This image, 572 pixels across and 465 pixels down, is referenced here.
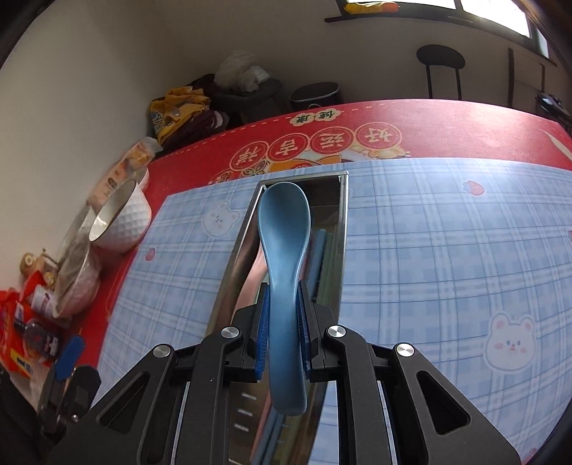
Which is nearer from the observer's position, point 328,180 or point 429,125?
point 328,180

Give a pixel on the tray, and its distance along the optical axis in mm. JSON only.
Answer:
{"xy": [238, 258], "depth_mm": 187}

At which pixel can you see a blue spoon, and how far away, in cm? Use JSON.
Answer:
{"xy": [284, 222], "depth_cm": 14.5}

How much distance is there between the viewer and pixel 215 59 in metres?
0.84

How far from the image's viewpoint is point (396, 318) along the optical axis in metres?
0.15

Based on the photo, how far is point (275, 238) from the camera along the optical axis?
0.14m

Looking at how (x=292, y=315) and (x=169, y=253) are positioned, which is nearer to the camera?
(x=292, y=315)

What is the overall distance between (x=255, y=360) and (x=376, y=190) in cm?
21.4

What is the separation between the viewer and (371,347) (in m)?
0.07

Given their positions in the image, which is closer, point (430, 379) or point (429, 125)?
point (430, 379)

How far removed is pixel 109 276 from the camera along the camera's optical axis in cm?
32.8

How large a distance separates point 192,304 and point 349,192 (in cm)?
21.3

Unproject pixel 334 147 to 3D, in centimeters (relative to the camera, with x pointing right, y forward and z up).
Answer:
(7.5, 29.4, 13.0)

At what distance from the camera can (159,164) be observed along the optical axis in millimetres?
548

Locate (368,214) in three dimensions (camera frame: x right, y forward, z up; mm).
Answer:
(87, 210, 24)

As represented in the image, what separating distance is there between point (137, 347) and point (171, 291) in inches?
3.62

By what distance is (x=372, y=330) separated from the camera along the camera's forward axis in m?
0.15

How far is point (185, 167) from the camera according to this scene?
44.4cm

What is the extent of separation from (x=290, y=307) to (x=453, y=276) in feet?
0.47
